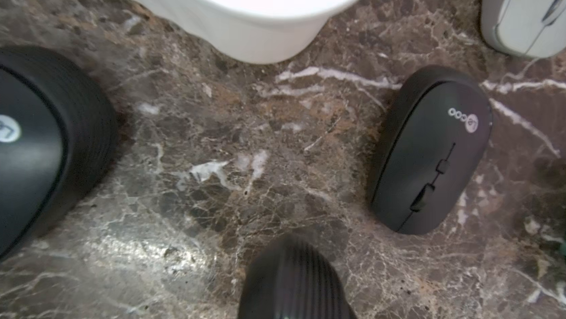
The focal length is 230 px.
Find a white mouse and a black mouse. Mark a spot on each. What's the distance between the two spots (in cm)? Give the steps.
White mouse: at (534, 18), depth ≈ 13.5 cm
Black mouse: at (432, 143), depth ≈ 12.5 cm
Offset across the image ≈ 9.8 cm
Depth offset = 13.5 - 12.5 = 1.0 cm
Straight-line distance = √(offset across the image² + depth offset²) = √(9.8² + 1.0²) = 9.9 cm
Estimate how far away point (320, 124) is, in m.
0.141
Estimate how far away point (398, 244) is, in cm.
15.9
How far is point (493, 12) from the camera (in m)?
0.141
